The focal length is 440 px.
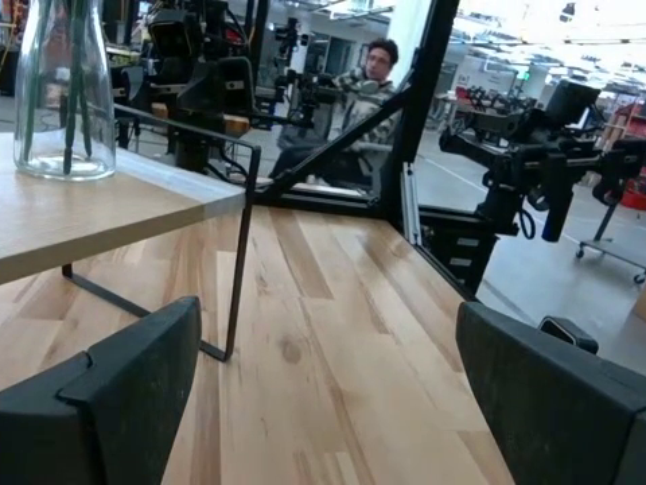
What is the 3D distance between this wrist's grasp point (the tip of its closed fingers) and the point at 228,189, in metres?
0.21

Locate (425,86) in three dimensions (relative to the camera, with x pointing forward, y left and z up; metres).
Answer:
(0.731, -0.169, 0.256)

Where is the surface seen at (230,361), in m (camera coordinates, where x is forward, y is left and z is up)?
(0.361, 0.078, -0.100)

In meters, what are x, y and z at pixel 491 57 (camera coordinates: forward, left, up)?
(3.464, -1.306, 1.437)

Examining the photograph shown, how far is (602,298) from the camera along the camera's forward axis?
256.7 centimetres

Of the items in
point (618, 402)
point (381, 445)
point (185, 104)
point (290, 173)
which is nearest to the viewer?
point (618, 402)

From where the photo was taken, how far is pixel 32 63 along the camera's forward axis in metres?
0.24

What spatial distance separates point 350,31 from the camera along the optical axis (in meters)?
3.28

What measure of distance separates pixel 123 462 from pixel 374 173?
2.691ft

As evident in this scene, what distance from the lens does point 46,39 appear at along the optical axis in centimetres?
24.0

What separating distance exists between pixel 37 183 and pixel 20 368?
151 millimetres

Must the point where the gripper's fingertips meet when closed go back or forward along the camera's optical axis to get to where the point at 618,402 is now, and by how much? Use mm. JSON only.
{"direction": "back", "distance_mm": 46}

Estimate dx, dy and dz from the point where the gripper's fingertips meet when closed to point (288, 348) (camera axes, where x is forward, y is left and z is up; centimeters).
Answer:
(28.5, 3.5, -7.6)

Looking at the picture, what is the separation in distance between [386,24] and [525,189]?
9.270 ft

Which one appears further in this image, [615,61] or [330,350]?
[615,61]

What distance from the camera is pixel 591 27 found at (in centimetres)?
333.8

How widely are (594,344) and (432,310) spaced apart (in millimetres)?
161

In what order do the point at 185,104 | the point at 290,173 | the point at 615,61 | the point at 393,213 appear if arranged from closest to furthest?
1. the point at 185,104
2. the point at 290,173
3. the point at 393,213
4. the point at 615,61

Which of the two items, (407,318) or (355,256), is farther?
(355,256)

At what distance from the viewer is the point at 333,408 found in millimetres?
336

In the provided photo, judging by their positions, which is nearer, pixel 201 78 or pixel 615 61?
pixel 201 78

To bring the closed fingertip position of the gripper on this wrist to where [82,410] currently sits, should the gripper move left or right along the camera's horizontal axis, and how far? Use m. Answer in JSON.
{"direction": "left", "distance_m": 0.035}

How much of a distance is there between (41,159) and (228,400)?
20.7 cm

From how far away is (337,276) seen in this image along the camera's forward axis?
0.55 meters

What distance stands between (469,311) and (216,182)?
238 millimetres

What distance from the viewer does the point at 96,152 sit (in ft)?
0.88

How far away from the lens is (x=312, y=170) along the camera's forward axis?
0.75 metres
